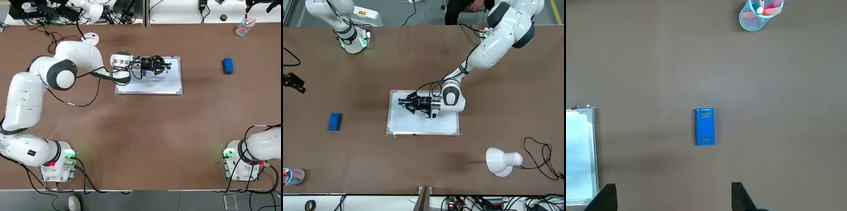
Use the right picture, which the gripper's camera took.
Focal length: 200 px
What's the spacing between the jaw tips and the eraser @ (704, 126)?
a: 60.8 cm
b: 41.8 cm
b

